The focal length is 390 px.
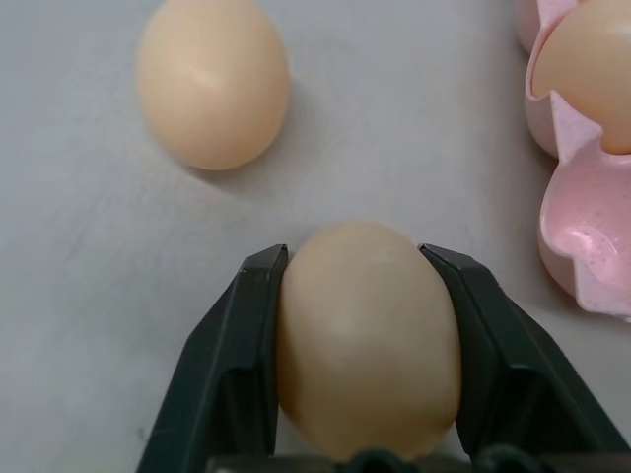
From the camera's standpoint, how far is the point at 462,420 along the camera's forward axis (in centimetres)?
7.1

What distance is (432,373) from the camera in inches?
2.70

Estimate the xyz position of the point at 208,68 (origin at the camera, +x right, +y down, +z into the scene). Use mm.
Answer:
(-25, -39, 89)

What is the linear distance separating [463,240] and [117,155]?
0.104m

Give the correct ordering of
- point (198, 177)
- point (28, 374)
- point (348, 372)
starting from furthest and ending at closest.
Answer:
point (198, 177) → point (28, 374) → point (348, 372)

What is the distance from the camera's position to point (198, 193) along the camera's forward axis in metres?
0.111

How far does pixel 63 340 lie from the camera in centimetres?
9.2

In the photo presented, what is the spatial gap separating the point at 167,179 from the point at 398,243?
0.068m

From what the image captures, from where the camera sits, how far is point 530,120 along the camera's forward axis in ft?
0.384

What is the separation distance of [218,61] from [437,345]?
77 millimetres

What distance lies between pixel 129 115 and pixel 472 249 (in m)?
0.110

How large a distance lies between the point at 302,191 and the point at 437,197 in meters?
0.041

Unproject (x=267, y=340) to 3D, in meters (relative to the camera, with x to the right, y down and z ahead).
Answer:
(-0.008, 0.017, 0.065)

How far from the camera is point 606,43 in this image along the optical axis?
95 mm

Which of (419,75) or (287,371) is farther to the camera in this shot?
(419,75)

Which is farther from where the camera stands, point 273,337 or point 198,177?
point 198,177

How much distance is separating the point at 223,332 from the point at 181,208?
0.054 m

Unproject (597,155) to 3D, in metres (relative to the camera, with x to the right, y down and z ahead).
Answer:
(0.075, -0.022, 0.102)

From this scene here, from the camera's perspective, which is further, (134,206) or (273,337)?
(134,206)

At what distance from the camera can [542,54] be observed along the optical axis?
110 millimetres

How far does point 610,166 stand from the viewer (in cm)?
10.5

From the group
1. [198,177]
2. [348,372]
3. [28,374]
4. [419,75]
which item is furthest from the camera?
[419,75]

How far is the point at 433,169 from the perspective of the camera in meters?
0.122
